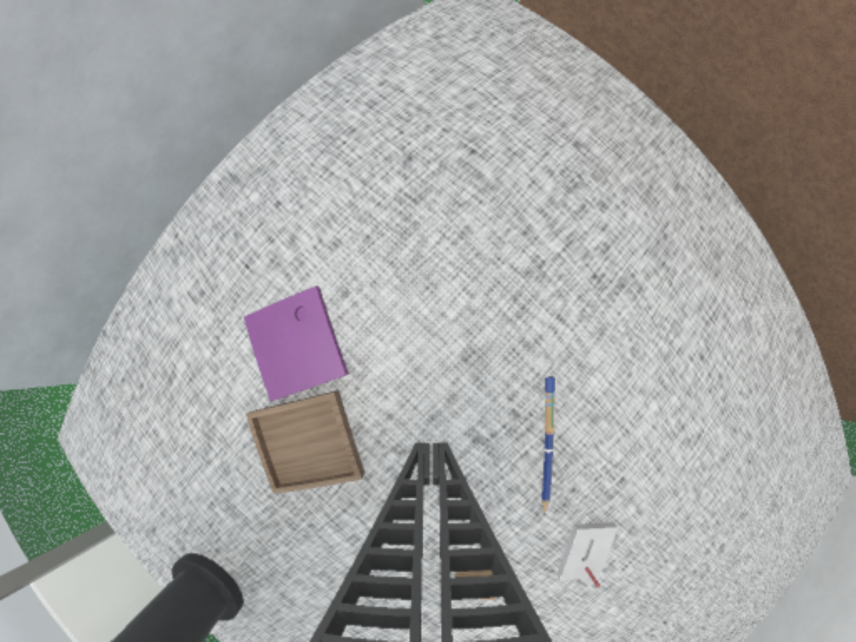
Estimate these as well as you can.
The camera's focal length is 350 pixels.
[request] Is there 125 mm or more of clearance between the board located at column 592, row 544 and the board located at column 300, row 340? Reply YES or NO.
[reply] YES
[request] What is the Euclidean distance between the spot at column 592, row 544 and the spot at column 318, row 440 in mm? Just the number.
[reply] 263
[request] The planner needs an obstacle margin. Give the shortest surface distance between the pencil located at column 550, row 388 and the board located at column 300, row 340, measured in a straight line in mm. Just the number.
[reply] 156
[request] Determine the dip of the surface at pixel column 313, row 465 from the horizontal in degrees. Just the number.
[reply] 0
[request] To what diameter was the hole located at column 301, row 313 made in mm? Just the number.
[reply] 12
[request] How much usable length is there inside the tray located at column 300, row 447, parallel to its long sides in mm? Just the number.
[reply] 73
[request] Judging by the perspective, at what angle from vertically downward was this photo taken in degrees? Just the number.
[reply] 3
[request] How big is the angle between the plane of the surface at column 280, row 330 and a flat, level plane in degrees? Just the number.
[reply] 0
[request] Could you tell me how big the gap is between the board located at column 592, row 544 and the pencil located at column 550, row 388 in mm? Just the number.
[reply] 35
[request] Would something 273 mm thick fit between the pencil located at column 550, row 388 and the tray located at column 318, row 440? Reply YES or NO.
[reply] NO
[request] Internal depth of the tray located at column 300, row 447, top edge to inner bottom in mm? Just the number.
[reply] 10
